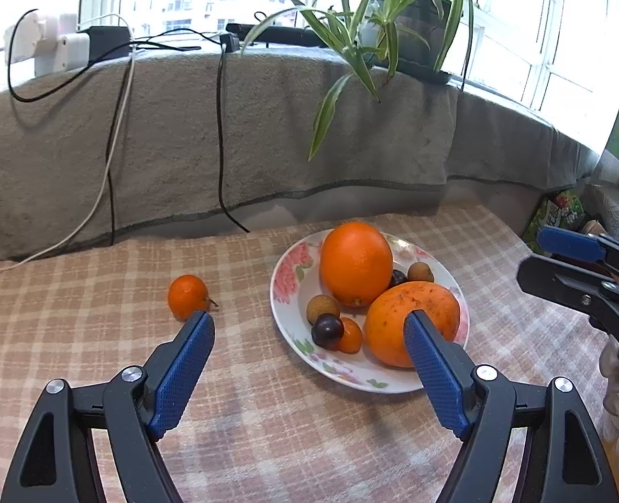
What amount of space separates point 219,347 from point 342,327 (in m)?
0.099

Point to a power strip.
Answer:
(47, 44)

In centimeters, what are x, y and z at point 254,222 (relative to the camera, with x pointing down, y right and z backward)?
(-3.6, -6.8, -35.7)

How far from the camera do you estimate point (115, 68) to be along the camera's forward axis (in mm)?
184

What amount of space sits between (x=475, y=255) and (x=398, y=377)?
24.8 centimetres

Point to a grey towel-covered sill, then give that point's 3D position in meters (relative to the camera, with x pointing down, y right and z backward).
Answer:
(267, 147), at (-0.112, -0.045, -0.299)

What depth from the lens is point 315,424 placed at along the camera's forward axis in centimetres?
18.5

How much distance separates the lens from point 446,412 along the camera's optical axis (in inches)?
2.76

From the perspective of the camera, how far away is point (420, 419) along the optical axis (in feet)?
0.626

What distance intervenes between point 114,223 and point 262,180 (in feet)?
0.595

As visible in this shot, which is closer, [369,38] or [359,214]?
[369,38]

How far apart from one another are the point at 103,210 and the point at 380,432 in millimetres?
343

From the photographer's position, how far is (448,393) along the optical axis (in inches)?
2.83

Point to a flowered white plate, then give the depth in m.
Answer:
[283, 271], 0.254 m

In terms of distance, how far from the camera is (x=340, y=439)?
0.583 feet

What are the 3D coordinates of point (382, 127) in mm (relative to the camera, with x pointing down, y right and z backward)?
(-150, 90, -328)

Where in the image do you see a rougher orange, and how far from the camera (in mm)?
(391,314), 197 mm

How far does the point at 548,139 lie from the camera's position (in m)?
0.458

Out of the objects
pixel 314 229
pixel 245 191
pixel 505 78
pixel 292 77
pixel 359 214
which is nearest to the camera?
pixel 292 77

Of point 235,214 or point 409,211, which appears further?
point 409,211

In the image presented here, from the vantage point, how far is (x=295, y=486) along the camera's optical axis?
147mm
